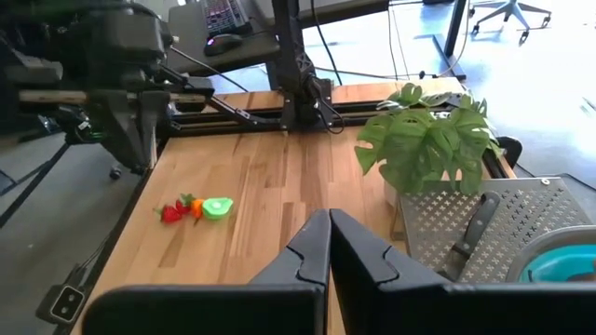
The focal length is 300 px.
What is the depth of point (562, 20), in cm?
273.6
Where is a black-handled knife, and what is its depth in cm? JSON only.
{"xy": [462, 249], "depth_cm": 33.7}
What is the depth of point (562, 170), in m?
1.612
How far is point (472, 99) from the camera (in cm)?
40.8
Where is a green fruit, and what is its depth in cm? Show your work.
Pixel: (216, 205)
Opposite edges: (203, 209), (231, 207)
Span in the image = √((231 − 203)² + (209 − 207)²) = 28 px
Actual span ≈ 5.1 cm
Depth = focal length × actual span ÷ span in the image = 300 × 5.1 ÷ 28 = 54.6 cm
